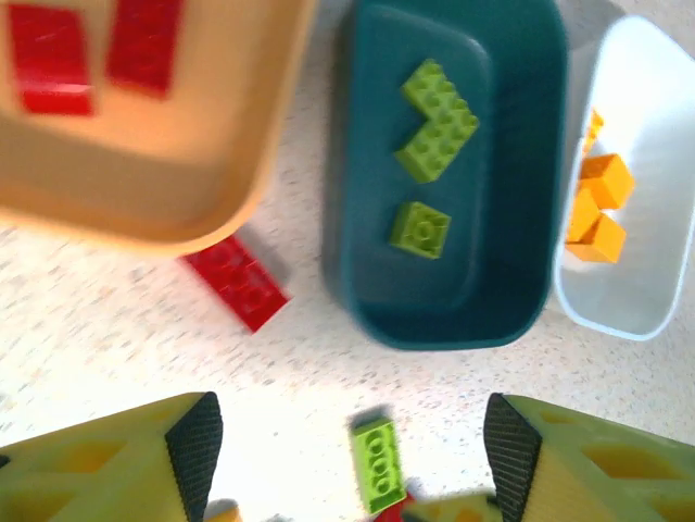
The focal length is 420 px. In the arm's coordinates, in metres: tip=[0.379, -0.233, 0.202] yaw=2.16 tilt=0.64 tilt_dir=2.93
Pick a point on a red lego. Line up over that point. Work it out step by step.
Red lego: at (225, 265)
Going straight down, the gripper lands at: (212, 304)
Offset right in the picture ≈ 0.004 m
Offset up in the picture ≈ 0.025 m
Picture right, in the arm's axes = (cos(yaw), sin(yaw)) = (cos(2.16), sin(2.16)) = (-0.556, 0.831)
Picture up, in the arm's axes = (-sin(yaw), cos(yaw)) = (-0.831, -0.556)
Move = offset right × picture right + offset up × picture up = 0.004 × (-0.556, 0.831) + 0.025 × (-0.831, -0.556) = (-0.023, -0.011) m
New position = tip + move = (0.379, -0.233) + (-0.023, -0.011) = (0.356, -0.244) m
Length of the move = √((-0.023)² + (-0.011)²) = 0.025 m
Lined up before moving (within 0.02 m)? 0.025 ≥ 0.02, so no
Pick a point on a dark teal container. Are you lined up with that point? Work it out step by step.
Dark teal container: at (479, 296)
Going straight down, the gripper lands at: (212, 304)
Offset right in the picture ≈ 0.193 m
Offset up in the picture ≈ -0.004 m
Picture right, in the arm's axes = (cos(yaw), sin(yaw)) = (cos(2.16), sin(2.16)) = (-0.556, 0.831)
Picture up, in the arm's axes = (-sin(yaw), cos(yaw)) = (-0.831, -0.556)
Move = offset right × picture right + offset up × picture up = 0.193 × (-0.556, 0.831) + (-0.004) × (-0.831, -0.556) = (-0.104, 0.163) m
New position = tip + move = (0.379, -0.233) + (-0.104, 0.163) = (0.275, -0.070) m
Length of the move = √((-0.104)² + 0.163²) = 0.193 m
Lined up (within 0.02 m)? 0.193 ≥ 0.02, so no
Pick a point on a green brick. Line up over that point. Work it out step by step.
Green brick: at (420, 227)
Going straight down, the gripper lands at: (212, 304)
Offset right in the picture ≈ 0.139 m
Offset up in the picture ≈ 0.048 m
Picture right, in the arm's axes = (cos(yaw), sin(yaw)) = (cos(2.16), sin(2.16)) = (-0.556, 0.831)
Picture up, in the arm's axes = (-sin(yaw), cos(yaw)) = (-0.831, -0.556)
Move = offset right × picture right + offset up × picture up = 0.139 × (-0.556, 0.831) + 0.048 × (-0.831, -0.556) = (-0.117, 0.089) m
New position = tip + move = (0.379, -0.233) + (-0.117, 0.089) = (0.262, -0.144) m
Length of the move = √((-0.117)² + 0.089²) = 0.147 m
Lined up before moving (within 0.02 m)? 0.147 ≥ 0.02, so no
